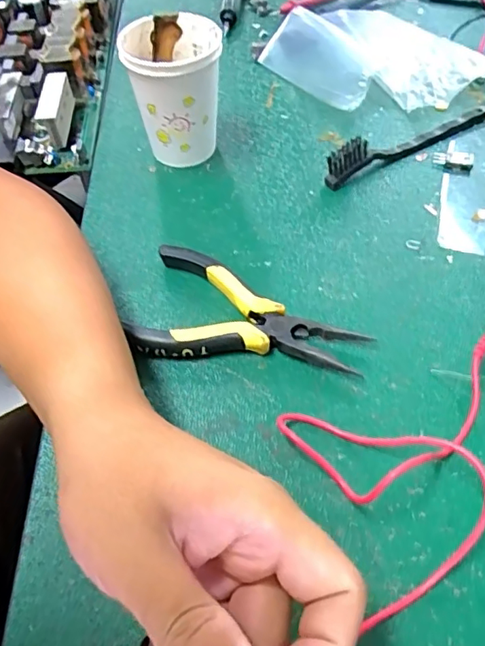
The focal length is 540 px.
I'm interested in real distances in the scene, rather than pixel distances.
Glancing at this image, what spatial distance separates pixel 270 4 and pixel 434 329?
1.456 feet

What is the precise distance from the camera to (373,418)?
30.5cm

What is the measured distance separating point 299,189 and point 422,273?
4.66 inches

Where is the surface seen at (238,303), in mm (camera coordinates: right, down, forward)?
(-2, -12, 340)

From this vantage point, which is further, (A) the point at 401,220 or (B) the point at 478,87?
(B) the point at 478,87

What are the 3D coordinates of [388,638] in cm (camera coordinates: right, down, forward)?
(6.5, 13.9, 23.6)

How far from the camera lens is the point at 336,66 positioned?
0.48m

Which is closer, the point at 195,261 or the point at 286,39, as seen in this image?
the point at 195,261

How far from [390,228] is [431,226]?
0.100ft

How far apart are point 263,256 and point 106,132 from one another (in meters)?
0.20

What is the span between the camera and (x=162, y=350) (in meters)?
0.33

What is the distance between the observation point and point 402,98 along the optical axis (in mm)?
490

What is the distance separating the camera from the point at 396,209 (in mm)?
405

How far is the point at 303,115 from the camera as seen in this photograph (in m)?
0.48

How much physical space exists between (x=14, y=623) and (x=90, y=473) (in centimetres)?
10.9

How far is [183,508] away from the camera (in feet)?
0.60

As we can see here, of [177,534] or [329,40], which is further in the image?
[329,40]

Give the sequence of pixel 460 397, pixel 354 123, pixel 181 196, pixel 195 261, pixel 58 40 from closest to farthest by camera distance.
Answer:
pixel 460 397
pixel 195 261
pixel 181 196
pixel 354 123
pixel 58 40

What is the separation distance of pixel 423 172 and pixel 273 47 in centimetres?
21.6

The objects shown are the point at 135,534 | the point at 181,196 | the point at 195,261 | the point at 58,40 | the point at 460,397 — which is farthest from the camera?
the point at 58,40

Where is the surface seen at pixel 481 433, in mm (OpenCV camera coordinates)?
(130, 60, 296)

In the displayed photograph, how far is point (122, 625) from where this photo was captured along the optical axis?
244 mm

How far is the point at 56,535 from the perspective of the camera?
26.9cm
